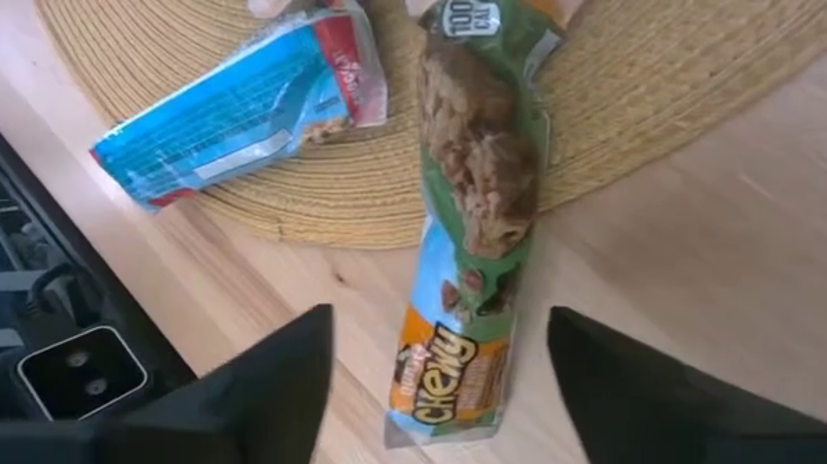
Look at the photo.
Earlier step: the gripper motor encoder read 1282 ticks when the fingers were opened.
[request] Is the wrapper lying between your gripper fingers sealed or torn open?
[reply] sealed
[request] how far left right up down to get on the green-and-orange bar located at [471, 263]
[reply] Move 0.4 cm to the right and 1.5 cm up.
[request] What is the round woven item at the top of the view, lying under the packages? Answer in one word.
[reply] Placemat
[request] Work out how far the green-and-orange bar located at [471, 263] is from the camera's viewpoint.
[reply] 10.6 cm.
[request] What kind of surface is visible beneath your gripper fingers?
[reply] a light wooden surface
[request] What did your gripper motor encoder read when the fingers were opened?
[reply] It read 1282 ticks.
